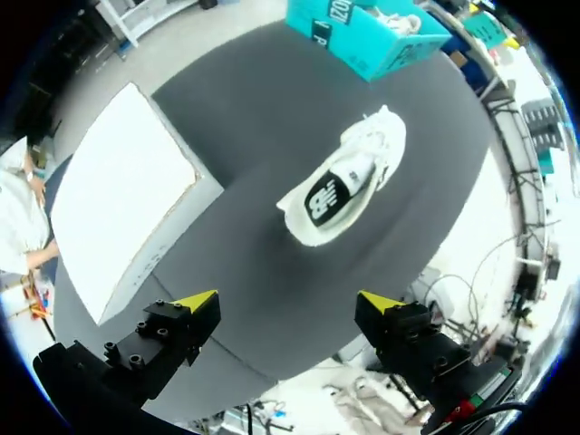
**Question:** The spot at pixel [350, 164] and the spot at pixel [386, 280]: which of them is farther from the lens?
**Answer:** spot at pixel [386, 280]

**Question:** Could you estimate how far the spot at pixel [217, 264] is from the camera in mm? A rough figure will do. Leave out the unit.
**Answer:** 303

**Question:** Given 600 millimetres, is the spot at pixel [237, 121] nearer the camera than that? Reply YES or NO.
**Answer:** YES

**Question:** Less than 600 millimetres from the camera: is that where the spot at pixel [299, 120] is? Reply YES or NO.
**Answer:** YES

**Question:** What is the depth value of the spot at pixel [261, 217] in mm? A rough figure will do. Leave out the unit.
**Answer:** 307

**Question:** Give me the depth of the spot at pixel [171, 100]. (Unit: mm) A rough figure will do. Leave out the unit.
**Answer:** 281

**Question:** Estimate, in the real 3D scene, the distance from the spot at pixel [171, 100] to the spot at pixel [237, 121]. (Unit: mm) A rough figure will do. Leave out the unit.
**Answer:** 172

